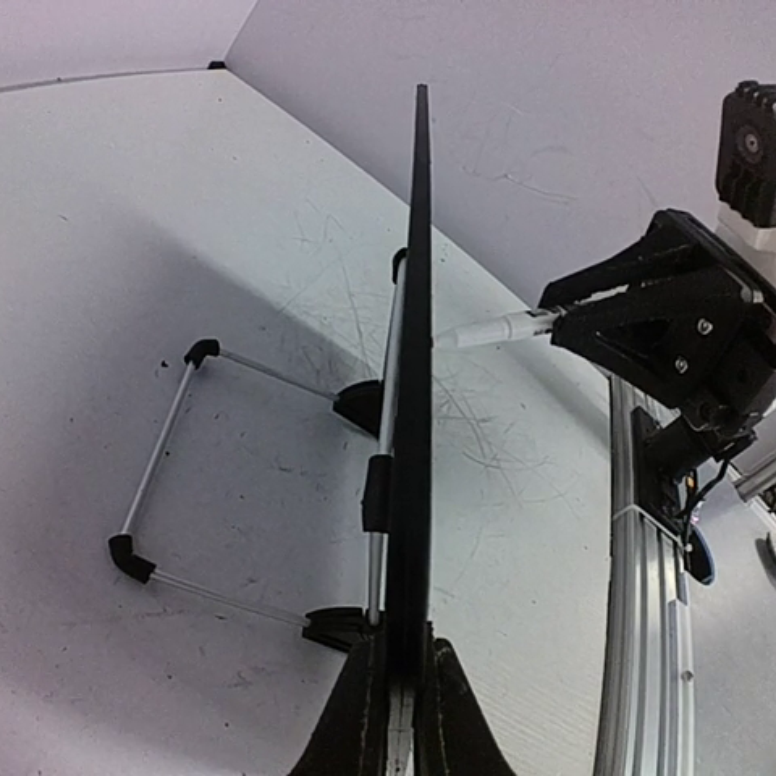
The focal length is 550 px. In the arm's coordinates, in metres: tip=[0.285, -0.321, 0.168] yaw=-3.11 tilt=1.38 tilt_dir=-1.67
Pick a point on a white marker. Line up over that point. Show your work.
White marker: at (526, 324)
Going straight down, the gripper lands at: (190, 758)
Offset right in the picture ≈ 0.043 m
Offset up in the picture ≈ 0.129 m
Picture right, in the arm's axes = (cos(yaw), sin(yaw)) = (cos(-3.11), sin(-3.11)) = (-1.000, -0.032)
Picture up, in the arm's axes = (-sin(yaw), cos(yaw)) = (0.032, -1.000)
Move = offset right × picture right + offset up × picture up = 0.043 × (-1.000, -0.032) + 0.129 × (0.032, -1.000) = (-0.039, -0.130) m
Target = tip + move = (0.285, -0.321) + (-0.039, -0.130) = (0.246, -0.451) m
Distance to move = √((-0.039)² + (-0.130)²) = 0.136 m
Lined up to begin with (within 0.02 m)? 0.136 ≥ 0.02, so no
